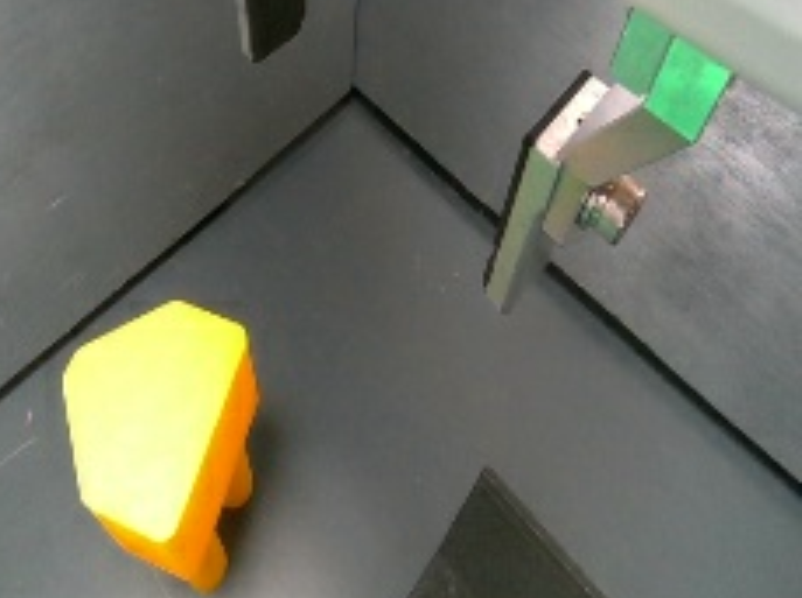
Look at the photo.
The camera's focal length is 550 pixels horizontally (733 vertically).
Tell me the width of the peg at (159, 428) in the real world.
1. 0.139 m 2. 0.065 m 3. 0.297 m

2

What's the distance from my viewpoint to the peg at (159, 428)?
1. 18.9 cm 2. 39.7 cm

1

